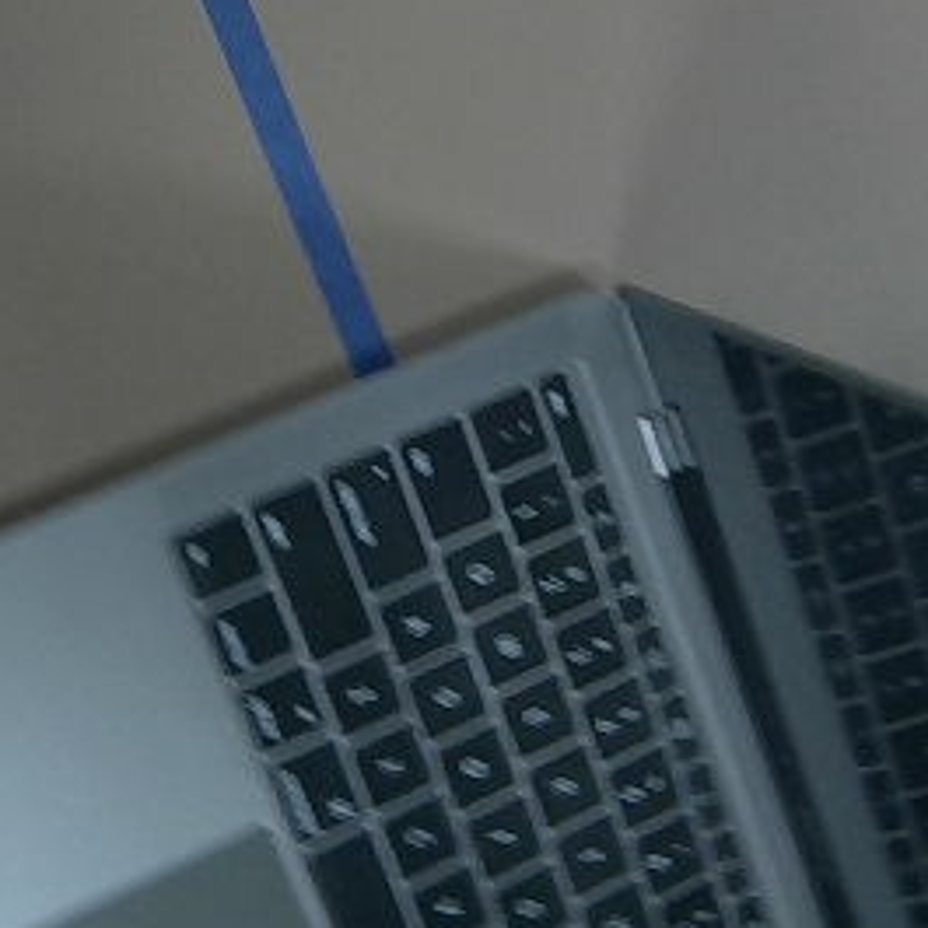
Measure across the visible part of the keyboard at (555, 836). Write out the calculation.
Physical size ≈ 10.1 cm
Edges: (333, 921), (713, 777)
Apparent size = √((713 − 333)² + (921 − 777)²) = 406 px
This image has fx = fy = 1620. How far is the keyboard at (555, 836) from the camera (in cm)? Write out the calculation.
Distance from the camera = focal length × physical size ÷ apparent size = 1620 × 10.1 ÷ 406 = 40.3 cm
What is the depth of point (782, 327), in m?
0.406
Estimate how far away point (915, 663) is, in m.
0.325
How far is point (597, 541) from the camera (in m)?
0.394
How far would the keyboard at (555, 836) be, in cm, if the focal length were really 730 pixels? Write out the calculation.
Distance from the camera = focal length × physical size ÷ apparent size = 730 × 10.1 ÷ 406 = 18.2 cm
